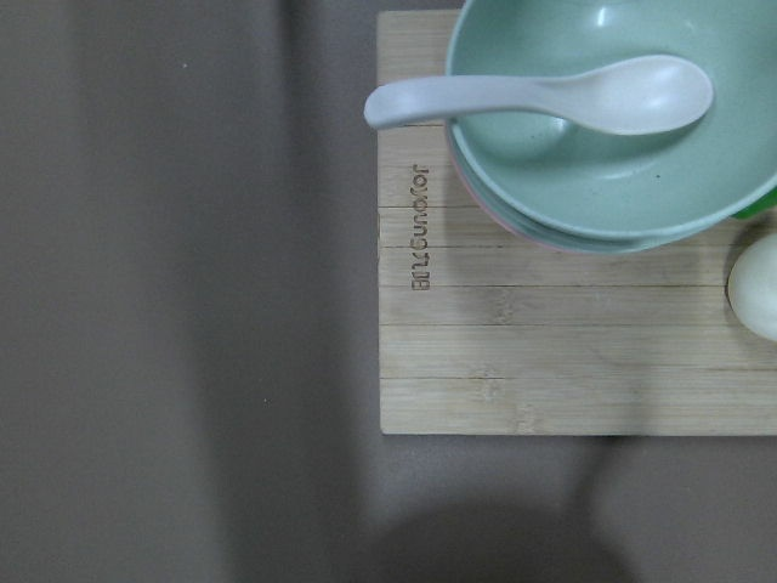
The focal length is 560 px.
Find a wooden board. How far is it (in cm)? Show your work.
Pixel: (509, 351)
Edges: (379, 279), (725, 279)
Span in pixels = 725 - 379 = 346 px
True span ~ 19.7 cm
Depth = focal length * true span / span in pixels = 560 * 19.7 / 346 = 31.9 cm
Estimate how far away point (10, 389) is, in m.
0.352
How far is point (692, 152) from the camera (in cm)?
24.4
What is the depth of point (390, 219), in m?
0.323
